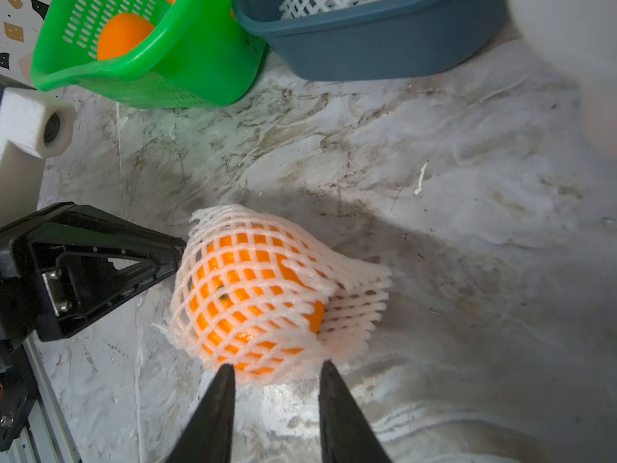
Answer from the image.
Relative to the gripper's fingertips, the more distant of the blue bin at (410, 35) and the green basket at (194, 65) is the green basket.
Compared with the blue bin at (410, 35), the round orange at (127, 28) sits to the left in the photo.
Pushing the blue bin at (410, 35) to the round orange at (127, 28) moves it, in depth from the camera, farther
